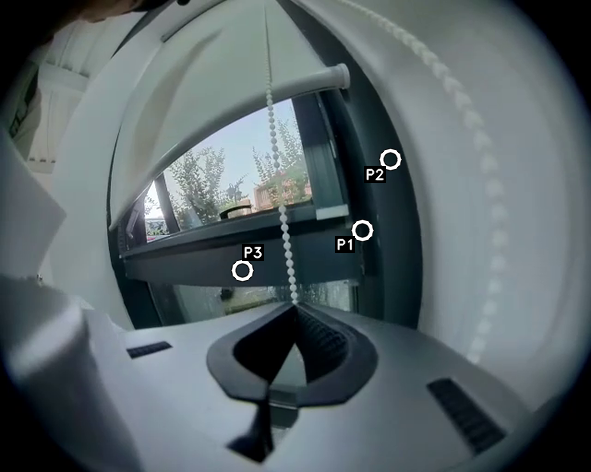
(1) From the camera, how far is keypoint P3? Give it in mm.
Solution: Approximately 180mm.
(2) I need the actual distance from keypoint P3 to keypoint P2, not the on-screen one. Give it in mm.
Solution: Approximately 201mm.
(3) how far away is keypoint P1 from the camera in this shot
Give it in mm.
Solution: Approximately 136mm.
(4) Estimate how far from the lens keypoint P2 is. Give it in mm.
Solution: Approximately 86mm.
